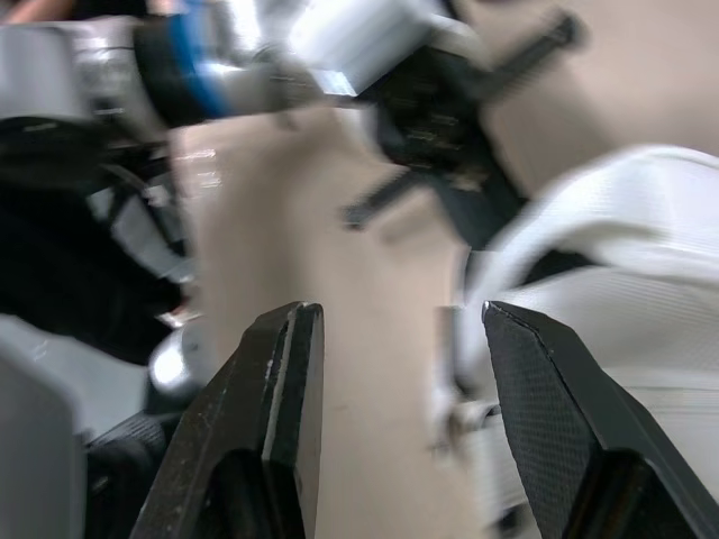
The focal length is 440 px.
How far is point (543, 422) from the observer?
0.072m

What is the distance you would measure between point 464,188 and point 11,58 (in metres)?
0.200

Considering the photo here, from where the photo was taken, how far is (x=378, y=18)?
0.120 m

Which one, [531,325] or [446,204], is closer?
[531,325]

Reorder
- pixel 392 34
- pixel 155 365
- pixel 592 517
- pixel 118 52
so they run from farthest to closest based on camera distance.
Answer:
1. pixel 155 365
2. pixel 118 52
3. pixel 392 34
4. pixel 592 517

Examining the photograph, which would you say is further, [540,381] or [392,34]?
[392,34]

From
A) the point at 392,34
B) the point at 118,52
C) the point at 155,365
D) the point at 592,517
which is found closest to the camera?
the point at 592,517

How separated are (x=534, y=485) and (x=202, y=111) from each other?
21.4cm

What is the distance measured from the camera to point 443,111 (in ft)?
0.481

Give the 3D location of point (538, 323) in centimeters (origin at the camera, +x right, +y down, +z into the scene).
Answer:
(3.2, 1.0, 8.0)

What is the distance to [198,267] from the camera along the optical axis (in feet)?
0.948

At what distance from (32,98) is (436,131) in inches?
6.96

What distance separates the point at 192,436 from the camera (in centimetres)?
6.0

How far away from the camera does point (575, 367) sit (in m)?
0.069

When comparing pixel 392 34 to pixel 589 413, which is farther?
pixel 392 34

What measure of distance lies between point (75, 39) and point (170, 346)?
301 millimetres

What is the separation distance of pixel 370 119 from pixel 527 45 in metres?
0.056

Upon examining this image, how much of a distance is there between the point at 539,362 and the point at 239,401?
1.92 inches

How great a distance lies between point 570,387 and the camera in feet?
0.215

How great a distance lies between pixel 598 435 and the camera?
2.33 inches

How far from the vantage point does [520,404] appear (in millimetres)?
82

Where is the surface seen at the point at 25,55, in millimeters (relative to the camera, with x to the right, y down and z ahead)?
(-147, -94, 189)

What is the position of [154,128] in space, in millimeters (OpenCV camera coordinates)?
(-106, -72, 221)
